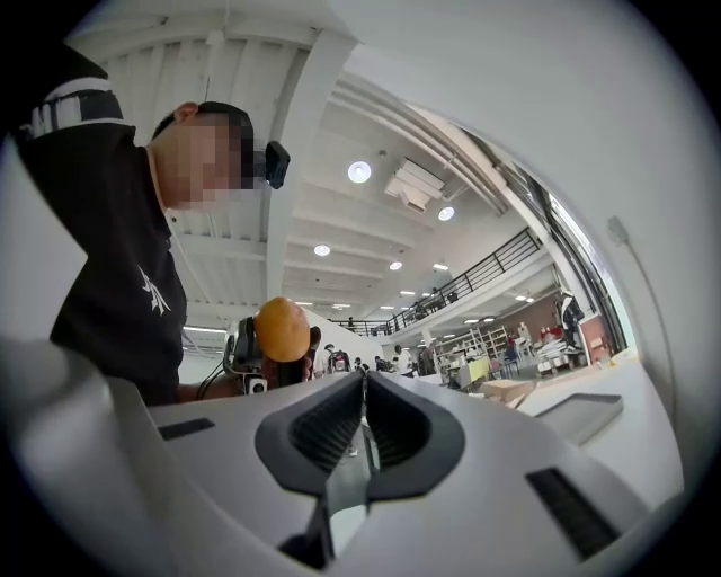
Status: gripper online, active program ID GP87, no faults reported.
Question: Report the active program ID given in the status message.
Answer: The active program ID is GP87.

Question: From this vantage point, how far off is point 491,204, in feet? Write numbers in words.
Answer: Thirteen feet

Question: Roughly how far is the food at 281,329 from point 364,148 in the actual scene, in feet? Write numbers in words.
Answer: Thirteen feet

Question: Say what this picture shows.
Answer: A fisheye view past black gripper jaws shows a person in a dark shirt beside a rounded orange object, in a large white indoor space with a railed upper level.

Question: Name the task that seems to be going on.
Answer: handling a rounded orange object

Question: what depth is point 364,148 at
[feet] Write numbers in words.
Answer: Ten feet

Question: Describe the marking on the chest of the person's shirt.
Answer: a white, spiky logo

